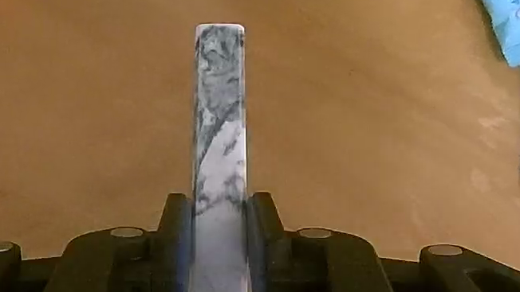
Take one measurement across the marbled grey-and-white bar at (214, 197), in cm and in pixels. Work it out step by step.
Actual size ≈ 1.2 cm
Endpoints: (192, 198), (247, 196)
Apparent size = √((247 - 192)² + (198 - 196)²) = 55 px
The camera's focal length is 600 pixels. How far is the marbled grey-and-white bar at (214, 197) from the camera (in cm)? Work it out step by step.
Distance from the camera = focal length × actual size / apparent size = 600 × 1.2 / 55 = 13.1 cm
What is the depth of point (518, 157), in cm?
22.5
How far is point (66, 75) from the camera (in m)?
0.271
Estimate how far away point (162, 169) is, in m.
0.242
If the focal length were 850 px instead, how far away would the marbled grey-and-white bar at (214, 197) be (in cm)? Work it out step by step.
Distance from the camera = focal length × actual size / apparent size = 850 × 1.2 / 55 = 18.5 cm
